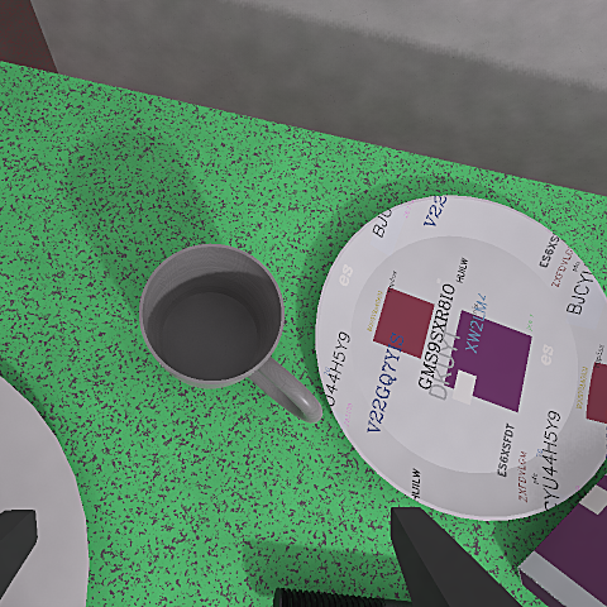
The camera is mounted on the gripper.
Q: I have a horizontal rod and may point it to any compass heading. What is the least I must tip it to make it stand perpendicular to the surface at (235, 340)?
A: ~90 deg
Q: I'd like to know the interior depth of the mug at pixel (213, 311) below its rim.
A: ~66 mm
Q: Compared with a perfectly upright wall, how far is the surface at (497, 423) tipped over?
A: ~90 deg
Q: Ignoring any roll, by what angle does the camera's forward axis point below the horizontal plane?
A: ~71 deg
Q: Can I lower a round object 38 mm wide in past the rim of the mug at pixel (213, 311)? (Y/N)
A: Y
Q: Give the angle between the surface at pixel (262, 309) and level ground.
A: ~85 deg
